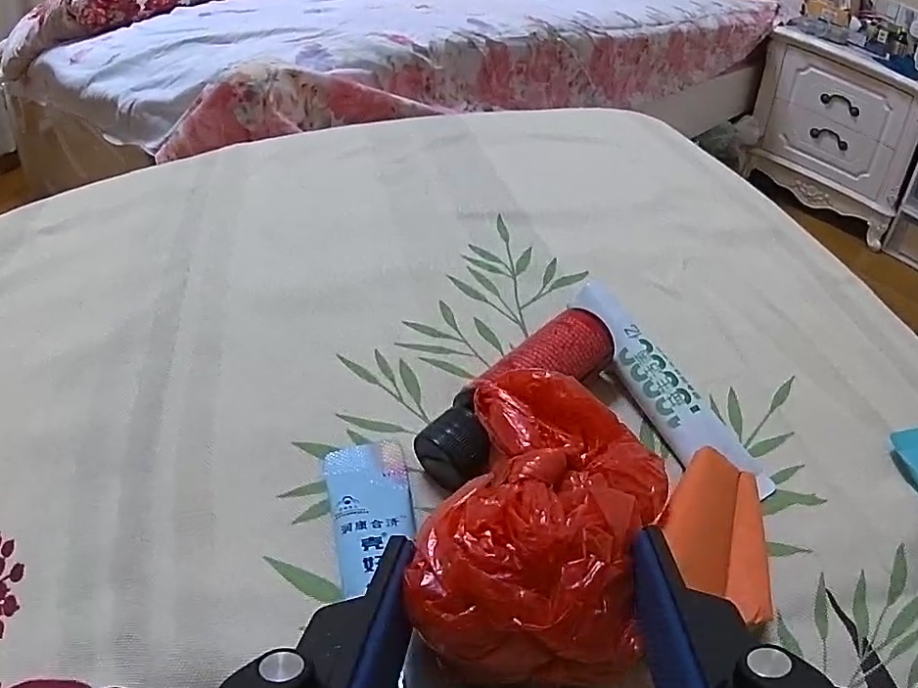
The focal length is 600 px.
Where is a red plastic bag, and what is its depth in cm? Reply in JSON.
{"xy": [523, 573], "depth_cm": 10.4}
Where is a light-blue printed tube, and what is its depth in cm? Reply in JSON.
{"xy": [365, 480], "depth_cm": 16.5}
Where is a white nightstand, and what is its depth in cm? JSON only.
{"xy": [838, 117], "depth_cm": 146.0}
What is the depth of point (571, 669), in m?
0.11
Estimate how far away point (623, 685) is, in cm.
13.2
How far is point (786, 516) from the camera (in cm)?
16.9
